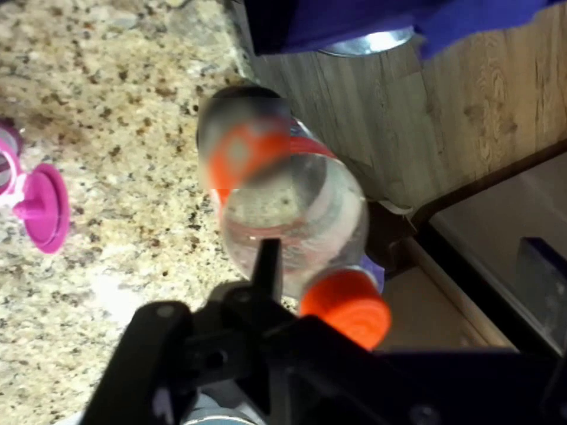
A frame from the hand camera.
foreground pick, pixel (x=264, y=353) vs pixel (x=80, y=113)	pixel (x=264, y=353)
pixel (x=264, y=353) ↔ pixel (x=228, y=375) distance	2.5 cm
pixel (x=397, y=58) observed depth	132.8 cm
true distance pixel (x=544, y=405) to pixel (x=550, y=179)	176.6 cm
